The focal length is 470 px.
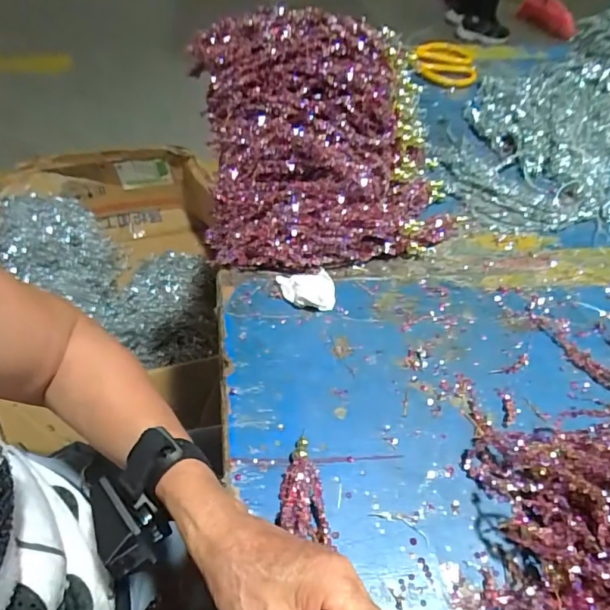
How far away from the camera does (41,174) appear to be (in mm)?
1402

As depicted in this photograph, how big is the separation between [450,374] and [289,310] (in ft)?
0.513

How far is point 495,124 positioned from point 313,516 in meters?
0.541

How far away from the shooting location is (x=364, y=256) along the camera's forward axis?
0.489 m

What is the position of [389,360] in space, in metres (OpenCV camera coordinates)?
(0.075, 0.052, 0.422)

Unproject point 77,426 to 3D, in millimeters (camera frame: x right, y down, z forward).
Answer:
(-170, 92, 343)

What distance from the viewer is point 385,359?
42.1cm

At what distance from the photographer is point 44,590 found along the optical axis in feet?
0.894

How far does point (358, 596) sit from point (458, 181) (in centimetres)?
48.0

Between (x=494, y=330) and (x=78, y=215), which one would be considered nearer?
(x=494, y=330)

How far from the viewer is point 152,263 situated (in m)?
1.310

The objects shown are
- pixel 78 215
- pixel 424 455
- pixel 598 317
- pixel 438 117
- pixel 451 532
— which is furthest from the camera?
pixel 78 215

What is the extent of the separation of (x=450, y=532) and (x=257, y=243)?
299mm

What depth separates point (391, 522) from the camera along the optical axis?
1.075 feet

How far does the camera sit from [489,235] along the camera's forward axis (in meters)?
0.536

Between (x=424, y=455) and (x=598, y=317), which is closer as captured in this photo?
(x=424, y=455)

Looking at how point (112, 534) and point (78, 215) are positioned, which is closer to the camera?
point (112, 534)

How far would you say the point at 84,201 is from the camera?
1.456m

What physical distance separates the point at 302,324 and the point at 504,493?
22.0 cm

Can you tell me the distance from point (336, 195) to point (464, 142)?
24.9 cm

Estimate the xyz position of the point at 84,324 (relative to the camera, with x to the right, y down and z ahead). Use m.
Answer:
(-0.176, 0.018, 0.380)

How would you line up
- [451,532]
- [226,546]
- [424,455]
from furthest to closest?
1. [424,455]
2. [451,532]
3. [226,546]

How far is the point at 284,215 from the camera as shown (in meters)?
0.460
